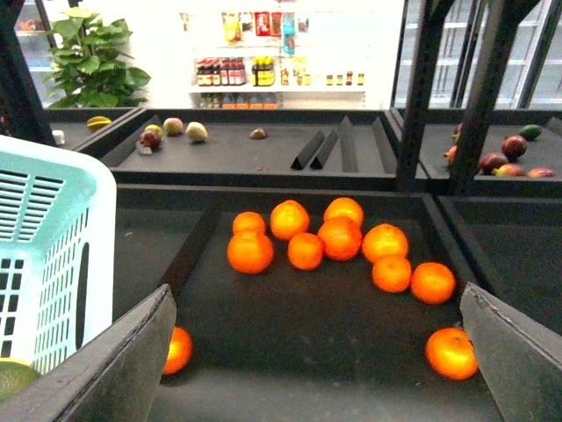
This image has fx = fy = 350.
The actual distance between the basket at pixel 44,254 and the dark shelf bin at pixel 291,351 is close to 394 mm.
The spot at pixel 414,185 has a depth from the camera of 905 mm.
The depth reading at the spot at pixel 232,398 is 518 mm.
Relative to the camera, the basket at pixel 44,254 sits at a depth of 434 mm.
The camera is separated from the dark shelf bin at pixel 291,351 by 590 mm.
